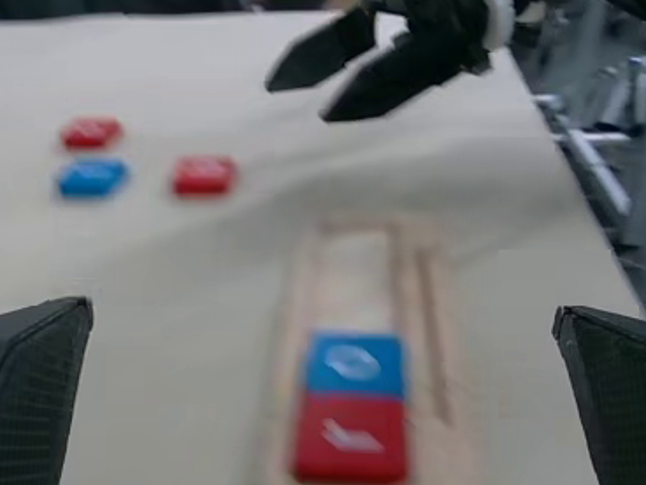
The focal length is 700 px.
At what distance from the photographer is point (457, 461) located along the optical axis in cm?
18.6

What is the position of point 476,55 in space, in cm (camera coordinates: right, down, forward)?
(7.4, -9.0, 34.4)

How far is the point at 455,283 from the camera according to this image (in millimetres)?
275

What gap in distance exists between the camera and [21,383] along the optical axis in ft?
0.232

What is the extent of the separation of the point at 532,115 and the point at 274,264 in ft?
0.691

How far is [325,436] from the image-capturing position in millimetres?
188

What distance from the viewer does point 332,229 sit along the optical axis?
304 mm

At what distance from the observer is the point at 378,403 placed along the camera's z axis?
199mm

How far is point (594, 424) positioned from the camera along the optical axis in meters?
0.093

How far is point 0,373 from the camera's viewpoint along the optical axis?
0.067 meters

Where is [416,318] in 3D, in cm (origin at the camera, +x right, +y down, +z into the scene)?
(3.2, 2.7, 24.3)

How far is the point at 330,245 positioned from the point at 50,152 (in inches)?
8.71

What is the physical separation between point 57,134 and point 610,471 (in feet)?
1.395

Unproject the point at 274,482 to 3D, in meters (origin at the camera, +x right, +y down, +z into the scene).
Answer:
(-0.013, 0.064, 0.180)

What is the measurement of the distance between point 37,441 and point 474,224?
0.263 meters

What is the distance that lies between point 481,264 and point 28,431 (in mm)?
238

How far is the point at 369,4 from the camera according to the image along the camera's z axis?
0.383 m
